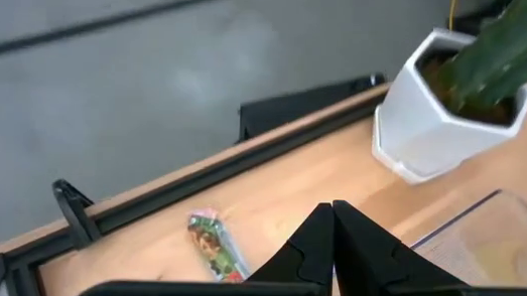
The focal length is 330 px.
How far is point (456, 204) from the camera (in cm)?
43.8
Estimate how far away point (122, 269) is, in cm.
33.3
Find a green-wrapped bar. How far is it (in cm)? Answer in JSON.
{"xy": [214, 246], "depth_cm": 34.7}
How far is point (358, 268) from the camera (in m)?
0.068
